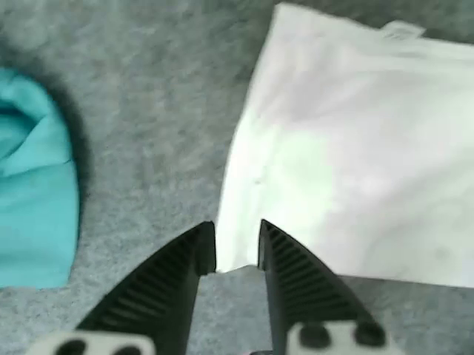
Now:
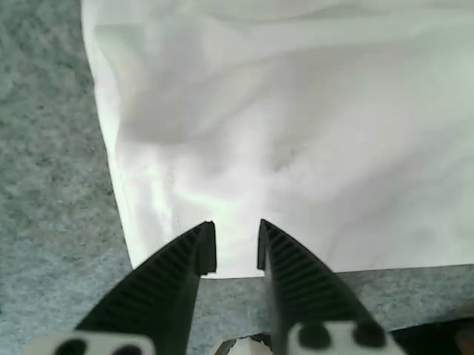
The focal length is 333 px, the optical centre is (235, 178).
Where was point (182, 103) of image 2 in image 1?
[294, 104]
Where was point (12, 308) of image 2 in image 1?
[82, 274]
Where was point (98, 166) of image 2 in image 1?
[218, 142]
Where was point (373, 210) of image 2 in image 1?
[407, 221]
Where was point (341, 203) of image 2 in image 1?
[384, 210]
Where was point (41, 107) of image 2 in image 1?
[200, 90]
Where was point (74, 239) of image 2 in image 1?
[170, 207]
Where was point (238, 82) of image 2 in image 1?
[335, 95]
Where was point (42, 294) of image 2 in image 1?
[115, 262]
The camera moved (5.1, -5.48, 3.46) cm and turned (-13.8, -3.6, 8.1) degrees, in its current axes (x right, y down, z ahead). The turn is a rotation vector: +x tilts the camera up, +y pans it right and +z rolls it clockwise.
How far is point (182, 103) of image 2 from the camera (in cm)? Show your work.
Same point in image 1: (294, 104)
Lens distortion: small
With the camera's turn undone = (294, 104) rotated by (13.8, 3.6, -8.1) degrees = (304, 1)
Parallax in x = 304 - 182 = 122 px
Pixels from centre = 304 - 235 = 69 px
Depth = (focal length * move right - pixels from centre * move ahead) / parallax = (333 * 5.1 - 69 * 3.46) / 122 = (1698.3 - 238.74) / 122 = 1459.56 / 122 = 12.0 cm
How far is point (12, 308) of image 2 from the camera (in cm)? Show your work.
Same point in image 1: (82, 274)
Lens distortion: small
With the camera's turn undone = (82, 274) rotated by (13.8, 3.6, -8.1) degrees = (121, 208)
Parallax in x = 121 - 12 = 109 px
Pixels from centre = 121 - 235 = -114 px
Depth = (focal length * move right - pixels from centre * move ahead) / parallax = (333 * 5.1 - (-114) * 3.46) / 109 = (1698.3 - (-394.44)) / 109 = 2092.74 / 109 = 19.2 cm
